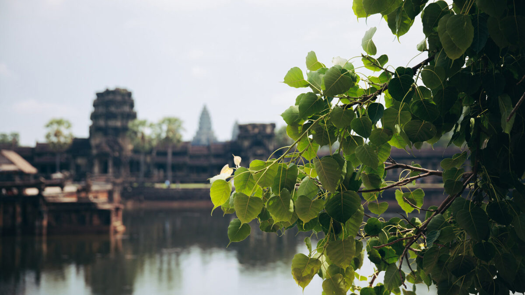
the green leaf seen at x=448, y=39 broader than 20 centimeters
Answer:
No
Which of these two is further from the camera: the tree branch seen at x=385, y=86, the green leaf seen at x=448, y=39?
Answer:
tree branch
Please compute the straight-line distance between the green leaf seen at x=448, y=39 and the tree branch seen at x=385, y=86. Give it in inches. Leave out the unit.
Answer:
9.2
